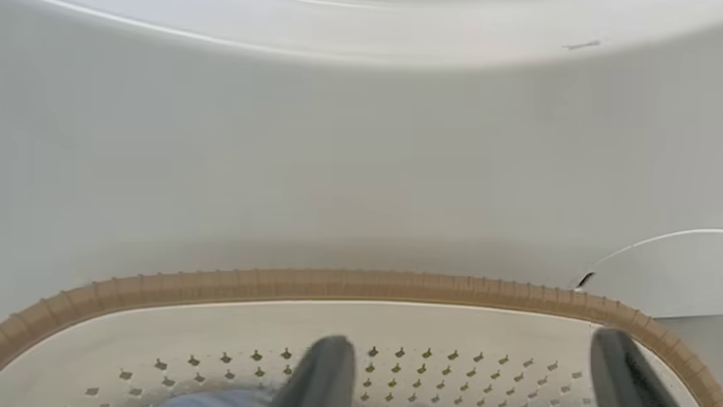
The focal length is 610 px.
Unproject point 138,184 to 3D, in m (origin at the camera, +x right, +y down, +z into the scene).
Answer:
(-0.072, -0.006, 0.220)

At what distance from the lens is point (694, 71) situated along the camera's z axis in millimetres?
191

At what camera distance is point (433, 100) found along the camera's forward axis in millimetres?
197

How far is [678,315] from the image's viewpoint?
37.8 centimetres

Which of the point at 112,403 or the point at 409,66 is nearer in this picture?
the point at 409,66

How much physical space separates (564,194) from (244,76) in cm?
13.7

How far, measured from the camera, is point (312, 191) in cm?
23.3

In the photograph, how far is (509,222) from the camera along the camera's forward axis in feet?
0.869

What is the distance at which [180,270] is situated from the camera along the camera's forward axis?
274 mm

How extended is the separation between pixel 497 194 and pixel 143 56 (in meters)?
0.136

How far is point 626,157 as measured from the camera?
228 mm

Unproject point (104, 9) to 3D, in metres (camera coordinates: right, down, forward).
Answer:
(-0.064, -0.048, 0.169)

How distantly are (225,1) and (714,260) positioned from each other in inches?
11.38

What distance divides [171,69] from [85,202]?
0.239 feet

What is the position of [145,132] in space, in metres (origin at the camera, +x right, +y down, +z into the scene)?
(-0.063, -0.021, 0.198)

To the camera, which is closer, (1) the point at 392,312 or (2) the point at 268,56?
(2) the point at 268,56

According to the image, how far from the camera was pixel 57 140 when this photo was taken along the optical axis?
19.9cm

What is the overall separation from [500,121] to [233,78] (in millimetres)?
86

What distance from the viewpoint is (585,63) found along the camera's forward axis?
187 millimetres
